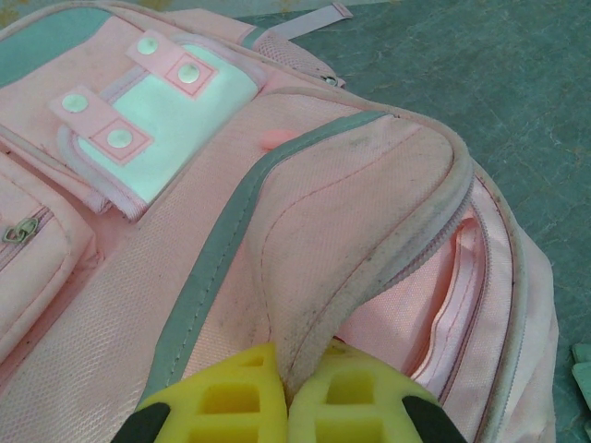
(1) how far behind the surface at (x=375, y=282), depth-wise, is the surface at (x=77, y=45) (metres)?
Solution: 0.162
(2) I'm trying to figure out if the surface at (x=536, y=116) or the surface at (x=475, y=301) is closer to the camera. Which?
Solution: surface at (x=475, y=301)
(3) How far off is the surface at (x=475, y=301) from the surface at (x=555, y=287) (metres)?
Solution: 0.207
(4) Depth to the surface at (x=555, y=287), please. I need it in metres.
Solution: 0.307
